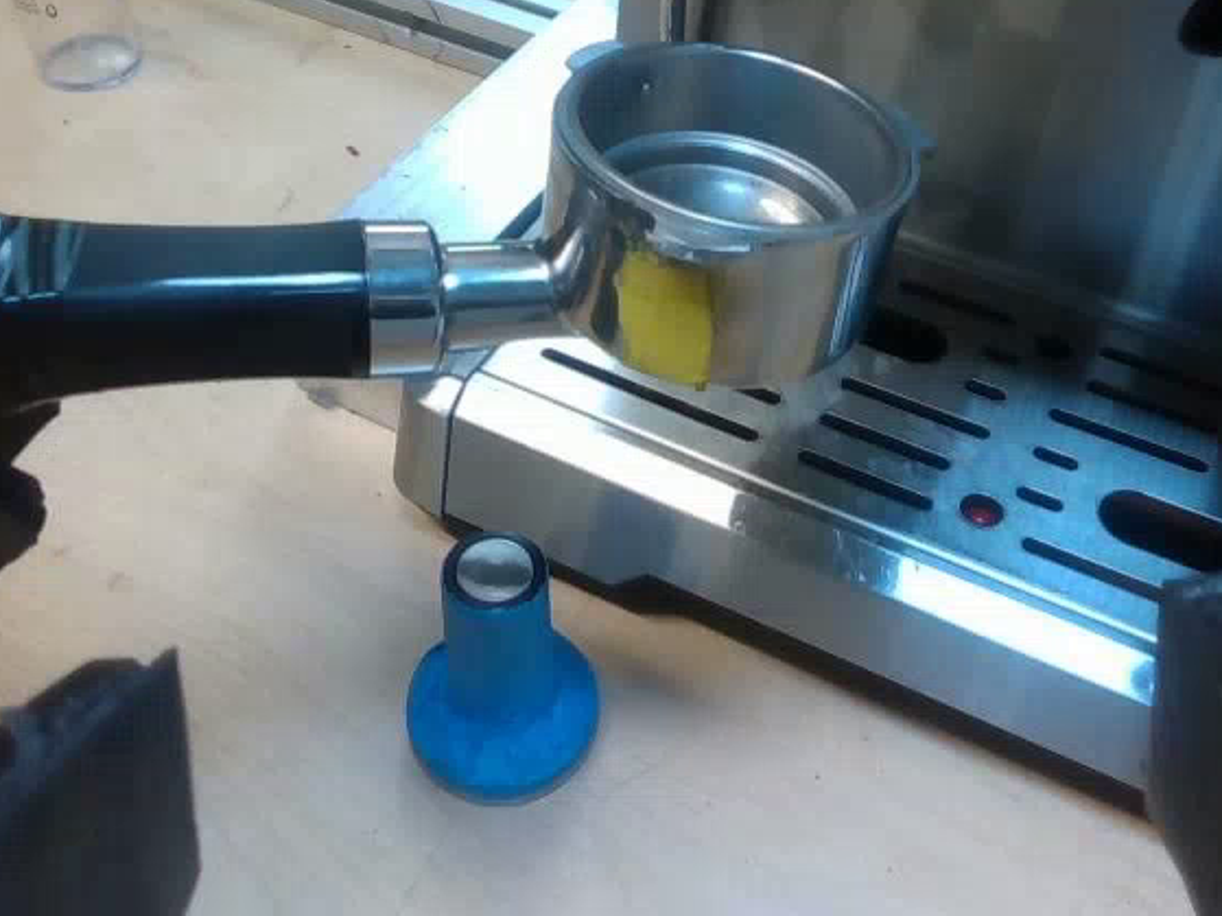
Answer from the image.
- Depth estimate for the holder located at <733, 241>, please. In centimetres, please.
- It's about 19 centimetres away.
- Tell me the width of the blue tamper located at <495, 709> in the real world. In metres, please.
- I'd estimate 0.05 metres.
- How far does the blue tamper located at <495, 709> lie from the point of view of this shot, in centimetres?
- It's about 33 centimetres away.
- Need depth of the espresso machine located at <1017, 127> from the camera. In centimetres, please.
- About 38 centimetres.
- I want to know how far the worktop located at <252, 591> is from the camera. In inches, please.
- Maybe 15 inches.
